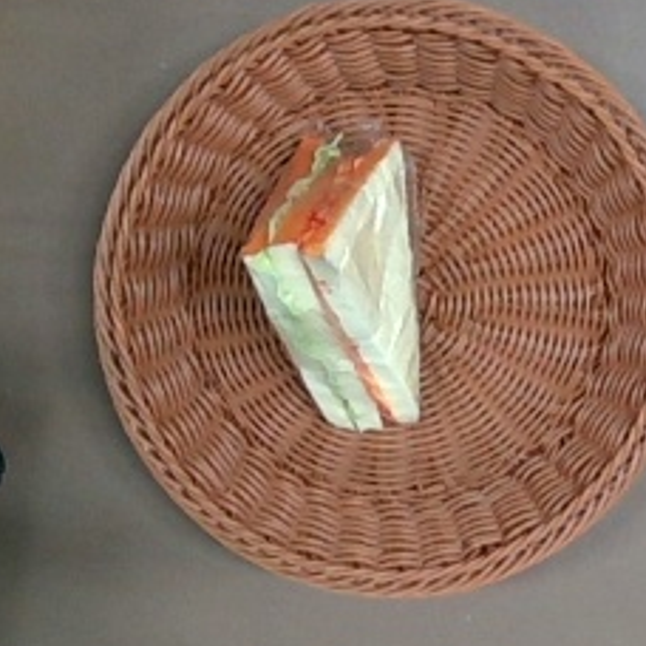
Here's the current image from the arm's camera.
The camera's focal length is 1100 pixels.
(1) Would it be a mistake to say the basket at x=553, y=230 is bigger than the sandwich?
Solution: No
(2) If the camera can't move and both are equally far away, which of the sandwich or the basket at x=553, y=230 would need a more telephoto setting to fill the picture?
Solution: The sandwich
